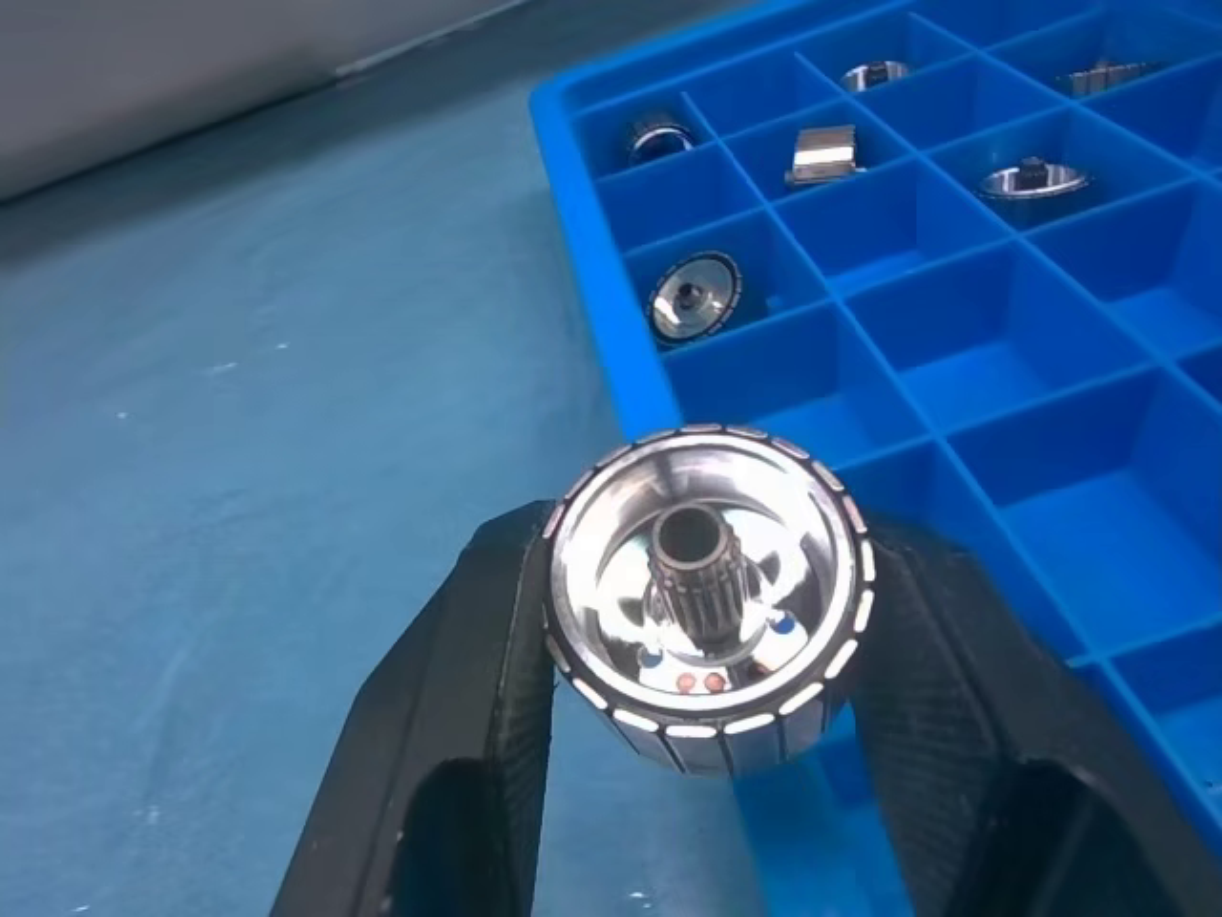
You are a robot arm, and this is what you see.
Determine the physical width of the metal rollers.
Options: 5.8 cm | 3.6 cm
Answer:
3.6 cm
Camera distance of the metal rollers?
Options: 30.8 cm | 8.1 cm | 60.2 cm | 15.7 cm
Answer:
8.1 cm
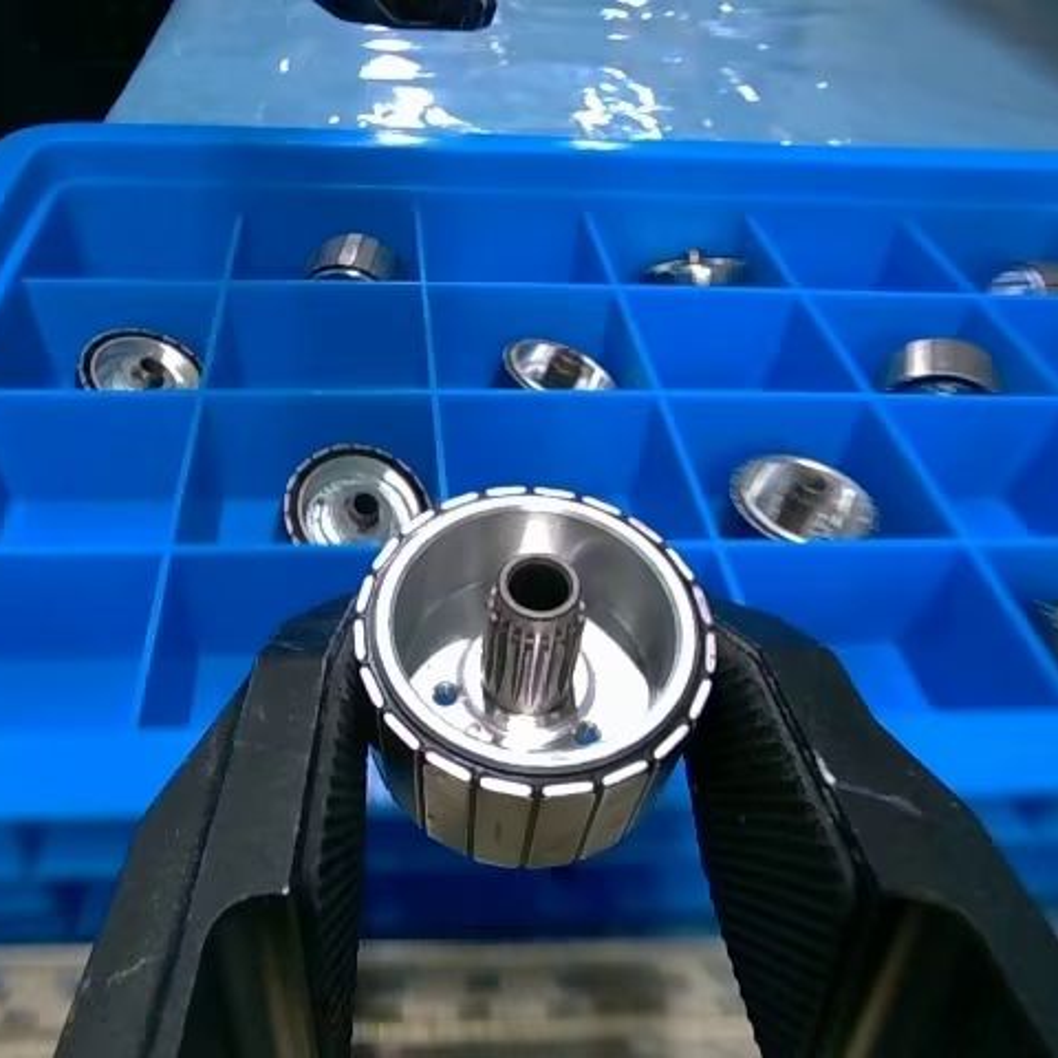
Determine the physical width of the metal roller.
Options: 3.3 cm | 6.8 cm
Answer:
3.3 cm
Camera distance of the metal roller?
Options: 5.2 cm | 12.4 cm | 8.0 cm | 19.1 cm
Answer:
8.0 cm
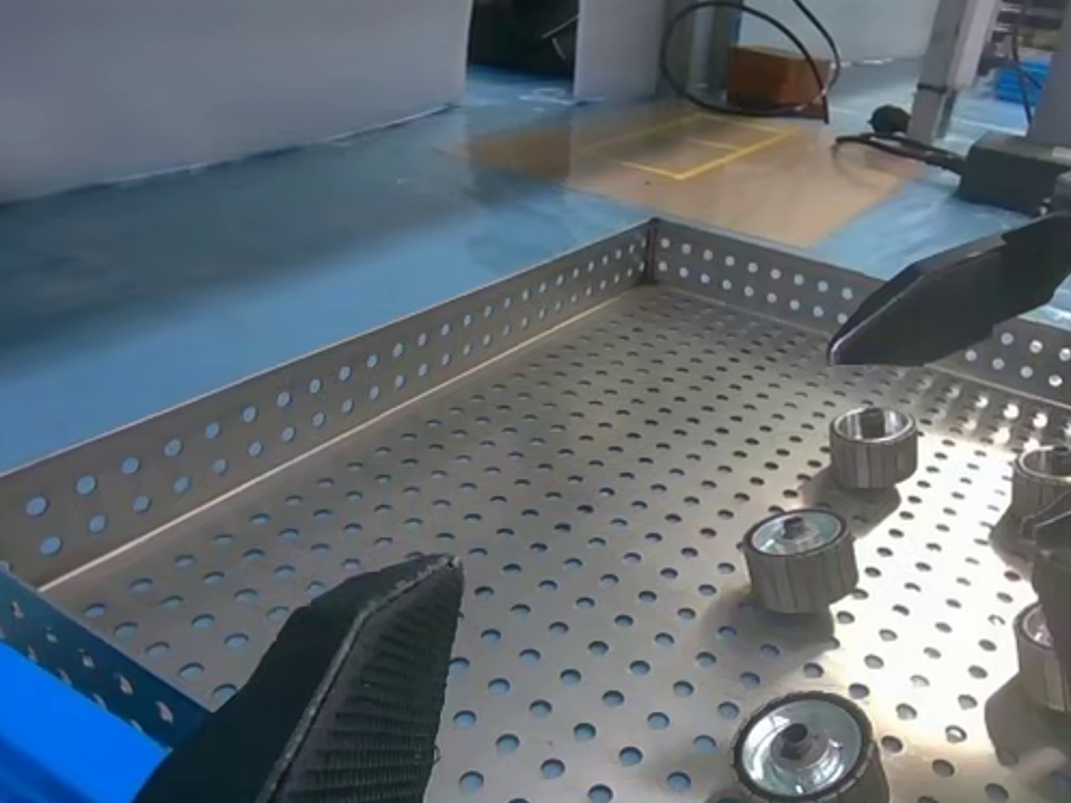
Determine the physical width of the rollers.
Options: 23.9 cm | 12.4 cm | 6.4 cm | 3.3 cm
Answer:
3.3 cm
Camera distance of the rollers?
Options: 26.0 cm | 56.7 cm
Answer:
26.0 cm
